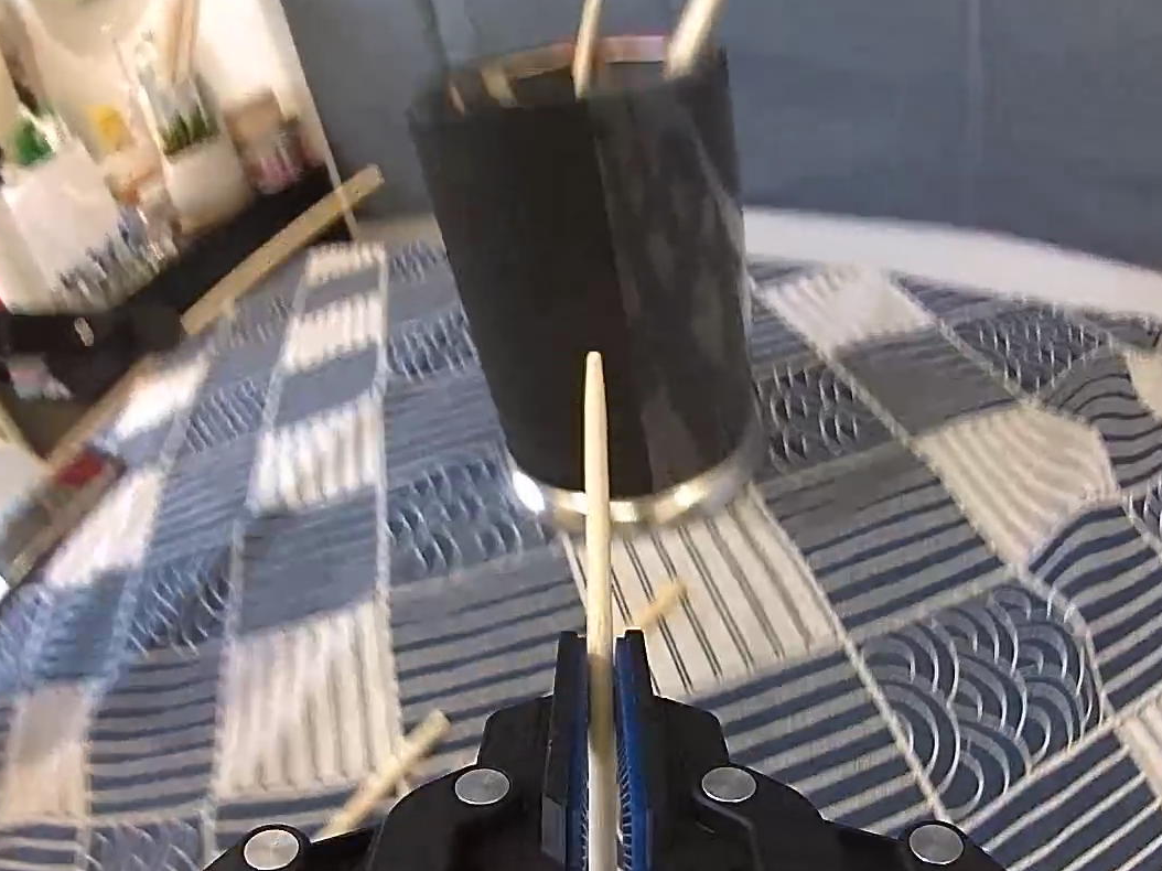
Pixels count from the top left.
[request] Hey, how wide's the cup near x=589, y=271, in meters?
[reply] Just about 0.097 meters.
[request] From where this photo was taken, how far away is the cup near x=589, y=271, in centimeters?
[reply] It's about 19.1 centimeters away.
